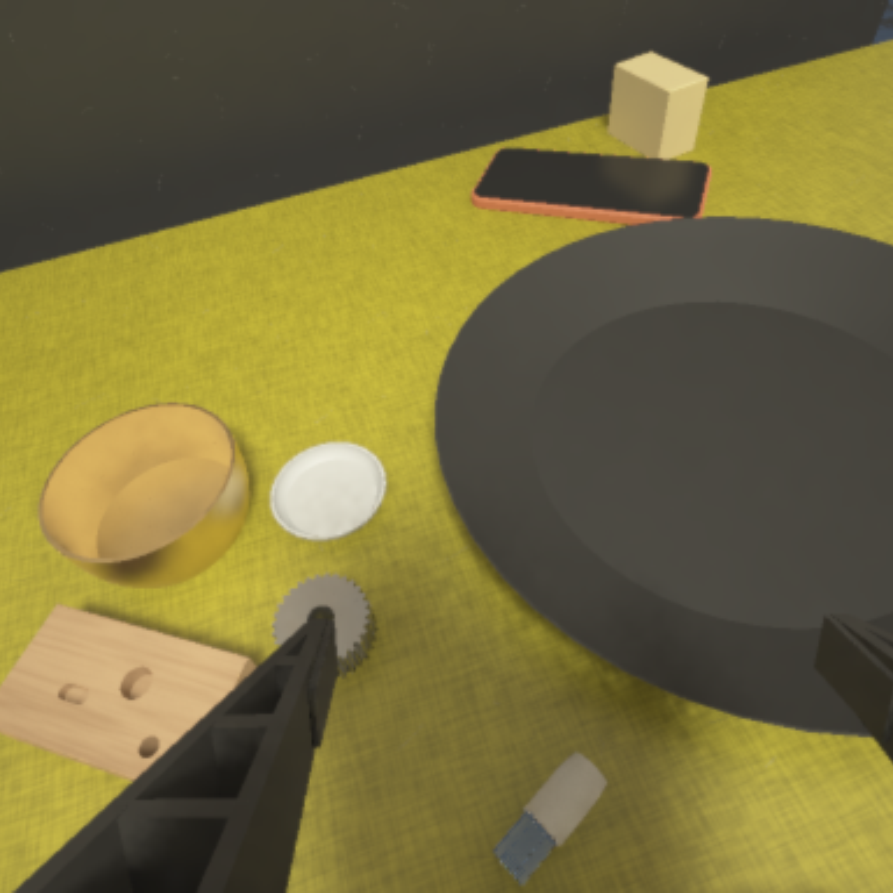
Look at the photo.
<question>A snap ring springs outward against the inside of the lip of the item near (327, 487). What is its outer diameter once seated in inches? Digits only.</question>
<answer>2</answer>
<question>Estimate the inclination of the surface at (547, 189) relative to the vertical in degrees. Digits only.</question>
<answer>90</answer>
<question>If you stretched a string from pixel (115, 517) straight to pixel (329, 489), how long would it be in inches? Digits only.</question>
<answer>4</answer>
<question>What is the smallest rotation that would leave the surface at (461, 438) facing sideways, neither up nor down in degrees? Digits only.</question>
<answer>59</answer>
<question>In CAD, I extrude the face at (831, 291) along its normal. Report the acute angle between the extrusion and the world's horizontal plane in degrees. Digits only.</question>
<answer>61</answer>
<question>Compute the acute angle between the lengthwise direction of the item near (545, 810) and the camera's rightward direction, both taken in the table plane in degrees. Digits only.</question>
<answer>44</answer>
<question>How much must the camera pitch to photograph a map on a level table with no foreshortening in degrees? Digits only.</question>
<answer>39</answer>
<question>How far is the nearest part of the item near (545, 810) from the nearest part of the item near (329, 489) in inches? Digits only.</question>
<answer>5</answer>
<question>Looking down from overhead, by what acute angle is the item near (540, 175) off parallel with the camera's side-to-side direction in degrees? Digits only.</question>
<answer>20</answer>
